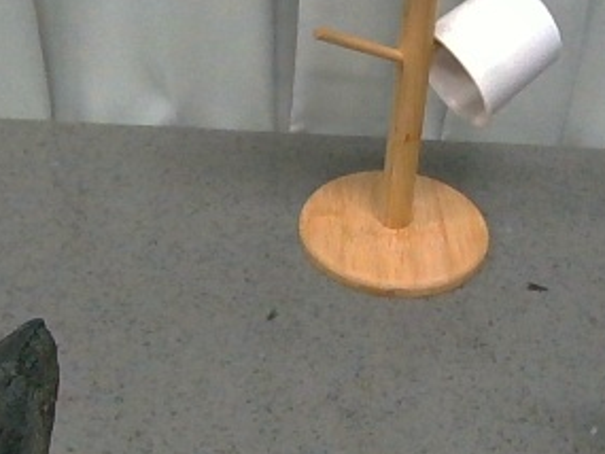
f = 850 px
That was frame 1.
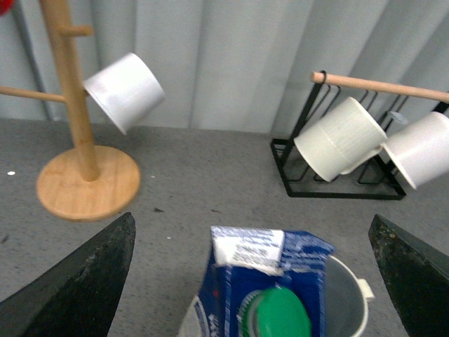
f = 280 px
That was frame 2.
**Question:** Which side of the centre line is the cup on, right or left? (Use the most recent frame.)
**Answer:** left

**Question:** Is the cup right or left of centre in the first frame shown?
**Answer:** right

